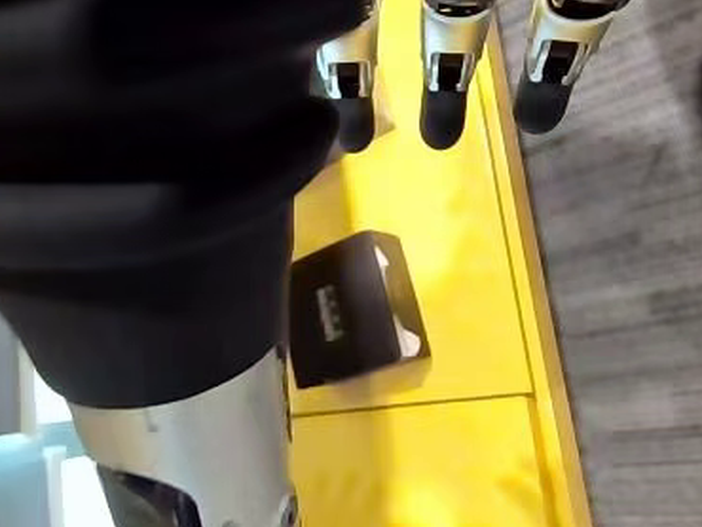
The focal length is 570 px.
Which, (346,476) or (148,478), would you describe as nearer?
(148,478)

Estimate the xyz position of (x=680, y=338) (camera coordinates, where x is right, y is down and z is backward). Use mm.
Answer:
(328, 74, -570)

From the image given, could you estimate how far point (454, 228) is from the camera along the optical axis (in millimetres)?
475

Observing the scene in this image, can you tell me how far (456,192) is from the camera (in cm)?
47.8

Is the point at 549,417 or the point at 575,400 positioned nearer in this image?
the point at 549,417

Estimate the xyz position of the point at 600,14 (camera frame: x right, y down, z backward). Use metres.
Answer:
(0.057, -0.057, -0.132)

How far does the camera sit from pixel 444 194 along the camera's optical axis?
483 mm

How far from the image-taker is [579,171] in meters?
0.640

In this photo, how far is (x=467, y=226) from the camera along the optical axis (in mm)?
470

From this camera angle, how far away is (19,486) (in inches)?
34.17

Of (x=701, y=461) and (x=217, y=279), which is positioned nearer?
(x=217, y=279)

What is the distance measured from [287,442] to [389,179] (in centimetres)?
44.7

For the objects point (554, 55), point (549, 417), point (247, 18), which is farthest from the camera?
point (549, 417)

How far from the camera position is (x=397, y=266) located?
48.6 cm

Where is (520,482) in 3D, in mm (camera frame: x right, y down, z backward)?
(127, 162, -425)

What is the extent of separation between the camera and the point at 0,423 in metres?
0.860

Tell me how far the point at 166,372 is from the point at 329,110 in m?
0.034

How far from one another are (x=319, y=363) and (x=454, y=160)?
0.676 ft

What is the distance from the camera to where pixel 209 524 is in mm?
72

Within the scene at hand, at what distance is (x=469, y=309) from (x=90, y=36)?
436 mm

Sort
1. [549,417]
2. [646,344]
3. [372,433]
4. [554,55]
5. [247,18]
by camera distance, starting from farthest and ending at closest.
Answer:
[646,344] > [372,433] > [549,417] > [554,55] > [247,18]

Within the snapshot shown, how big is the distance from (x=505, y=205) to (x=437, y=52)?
0.312 meters

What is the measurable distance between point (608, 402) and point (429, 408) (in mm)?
244
